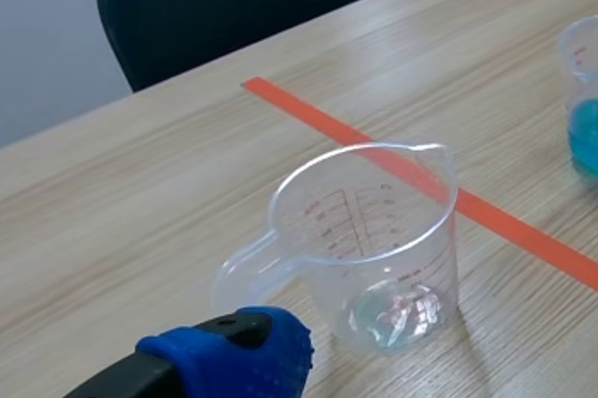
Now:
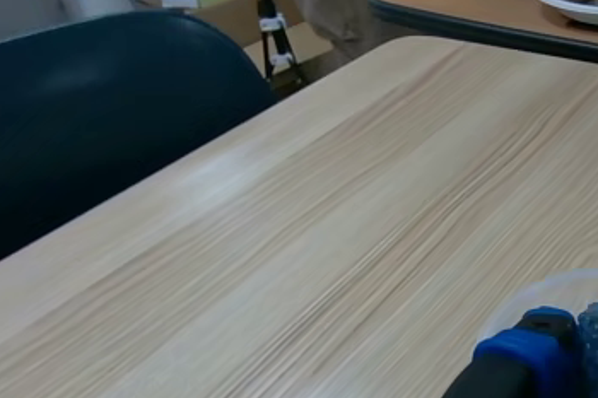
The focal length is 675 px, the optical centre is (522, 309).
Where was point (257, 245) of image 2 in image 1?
[451, 29]
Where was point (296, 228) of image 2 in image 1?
[476, 23]
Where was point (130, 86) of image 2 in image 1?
out of view
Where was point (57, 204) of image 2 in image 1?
[327, 3]
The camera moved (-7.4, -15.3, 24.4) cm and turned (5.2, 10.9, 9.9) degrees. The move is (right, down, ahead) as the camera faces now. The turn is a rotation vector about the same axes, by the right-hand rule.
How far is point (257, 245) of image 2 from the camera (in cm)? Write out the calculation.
In image 1: (451, 29)
Lens distortion: small
With the camera's turn undone = (451, 29) rotated by (-5.2, -10.9, -9.9) degrees = (279, 115)
Shift in y = 115 - 245 = -130 px
Pixels from centre = 115 - 309 = -194 px
Depth = (focal length * move down - pixels from centre * move ahead) / shift = (675 * (-15.3) - (-194) * 24.4) / (-130) = (-10327.5 - (-4733.6)) / (-130) = -5593.9 / (-130) = 43.0 cm
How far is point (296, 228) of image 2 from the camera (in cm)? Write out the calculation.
In image 1: (476, 23)
Lens distortion: small
With the camera's turn undone = (476, 23) rotated by (-5.2, -10.9, -9.9) degrees = (304, 107)
Shift in y = 107 - 228 = -121 px
Pixels from centre = 107 - 309 = -202 px
Depth = (focal length * move down - pixels from centre * move ahead) / shift = (675 * (-15.3) - (-202) * 24.4) / (-121) = (-10327.5 - (-4928.8)) / (-121) = -5398.7 / (-121) = 44.6 cm
